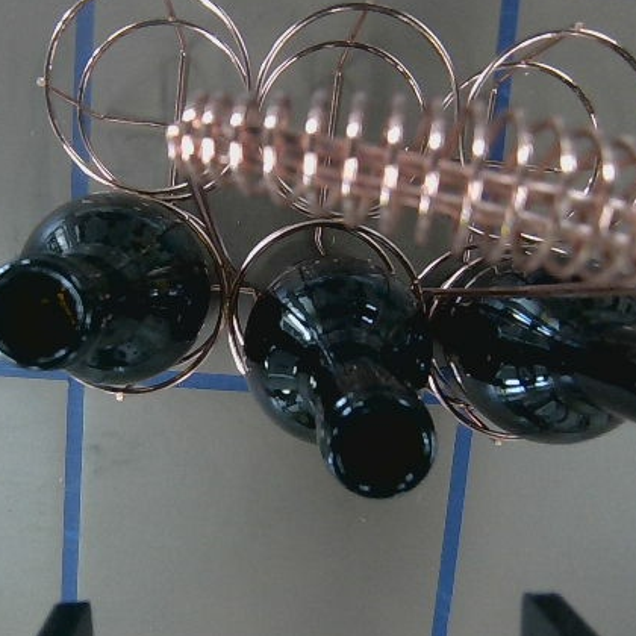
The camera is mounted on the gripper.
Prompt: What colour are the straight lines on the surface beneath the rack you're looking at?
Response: The lines are blue.

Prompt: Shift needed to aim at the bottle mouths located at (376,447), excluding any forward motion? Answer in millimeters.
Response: right 19 and up 34

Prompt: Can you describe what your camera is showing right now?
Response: I see dark glass bottles resting in a copper-coloured wire rack, with a coiled wire piece above them, on a grey surface marked with blue lines.

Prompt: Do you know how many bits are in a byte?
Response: Eight bits

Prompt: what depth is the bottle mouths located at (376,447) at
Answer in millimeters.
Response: 170

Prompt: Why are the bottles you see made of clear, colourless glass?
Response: They aren't; the glass is dark.

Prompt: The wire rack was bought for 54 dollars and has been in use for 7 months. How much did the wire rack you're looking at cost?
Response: 54 dollars

